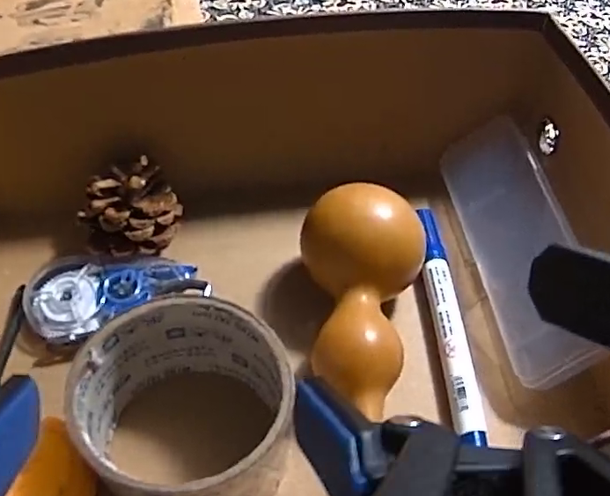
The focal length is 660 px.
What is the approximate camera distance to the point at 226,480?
211 millimetres

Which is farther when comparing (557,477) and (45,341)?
(45,341)

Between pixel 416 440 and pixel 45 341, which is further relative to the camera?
pixel 45 341

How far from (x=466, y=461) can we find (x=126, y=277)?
0.242 metres

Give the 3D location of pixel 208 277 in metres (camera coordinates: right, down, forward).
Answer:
(-0.048, 0.015, 0.327)

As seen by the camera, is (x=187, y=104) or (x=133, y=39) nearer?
(x=133, y=39)

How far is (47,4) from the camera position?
0.474m

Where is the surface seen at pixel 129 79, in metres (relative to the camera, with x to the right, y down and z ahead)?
(-0.080, -0.079, 0.291)

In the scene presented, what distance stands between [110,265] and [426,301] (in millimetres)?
159

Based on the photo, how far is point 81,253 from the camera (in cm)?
33.1

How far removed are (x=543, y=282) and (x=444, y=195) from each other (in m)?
0.227

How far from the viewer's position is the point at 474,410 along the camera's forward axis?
0.908ft

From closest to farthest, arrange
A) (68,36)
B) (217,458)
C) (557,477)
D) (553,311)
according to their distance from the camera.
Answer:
1. (557,477)
2. (553,311)
3. (217,458)
4. (68,36)

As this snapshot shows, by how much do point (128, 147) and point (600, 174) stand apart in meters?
0.230

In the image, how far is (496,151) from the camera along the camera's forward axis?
1.105 feet

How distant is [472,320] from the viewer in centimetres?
31.8

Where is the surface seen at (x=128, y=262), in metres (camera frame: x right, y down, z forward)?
(-0.088, 0.007, 0.318)

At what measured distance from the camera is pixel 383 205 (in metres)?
0.290

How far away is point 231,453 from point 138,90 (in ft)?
0.564

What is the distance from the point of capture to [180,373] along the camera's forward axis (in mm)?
294

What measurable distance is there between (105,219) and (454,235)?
0.600 feet

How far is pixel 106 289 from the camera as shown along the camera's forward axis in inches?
12.03

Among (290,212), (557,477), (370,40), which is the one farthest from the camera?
(290,212)
